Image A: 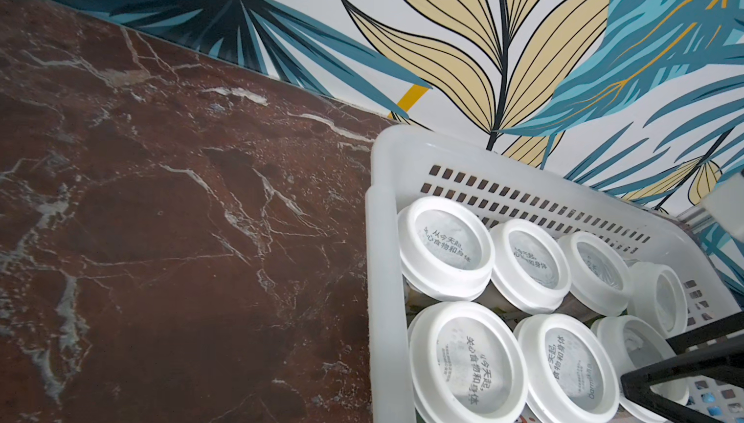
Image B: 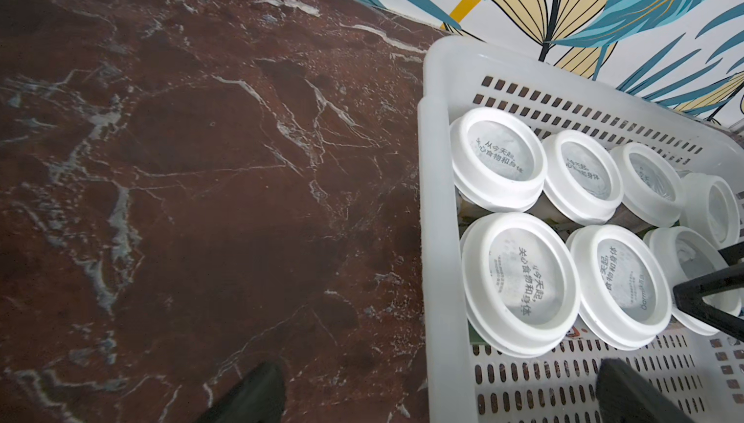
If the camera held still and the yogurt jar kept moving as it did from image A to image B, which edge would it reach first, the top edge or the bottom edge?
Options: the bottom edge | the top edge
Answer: the top edge
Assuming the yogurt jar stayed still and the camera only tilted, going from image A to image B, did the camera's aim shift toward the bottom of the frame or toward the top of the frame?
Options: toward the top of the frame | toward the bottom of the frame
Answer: toward the bottom of the frame
